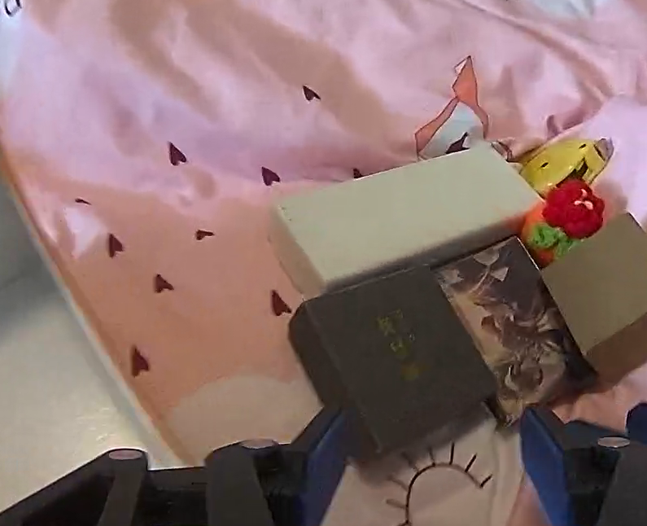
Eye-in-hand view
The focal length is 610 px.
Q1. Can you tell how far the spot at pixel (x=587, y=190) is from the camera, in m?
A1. The depth is 0.305 metres.

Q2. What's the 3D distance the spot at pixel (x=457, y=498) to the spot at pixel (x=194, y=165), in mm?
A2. Approximately 243 millimetres.

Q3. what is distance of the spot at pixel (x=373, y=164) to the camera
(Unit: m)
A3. 0.361 metres, roughly.

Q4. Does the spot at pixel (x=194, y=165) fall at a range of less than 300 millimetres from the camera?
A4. no

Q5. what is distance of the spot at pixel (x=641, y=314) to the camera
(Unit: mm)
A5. Approximately 251 millimetres.

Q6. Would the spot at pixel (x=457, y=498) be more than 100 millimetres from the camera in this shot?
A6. yes

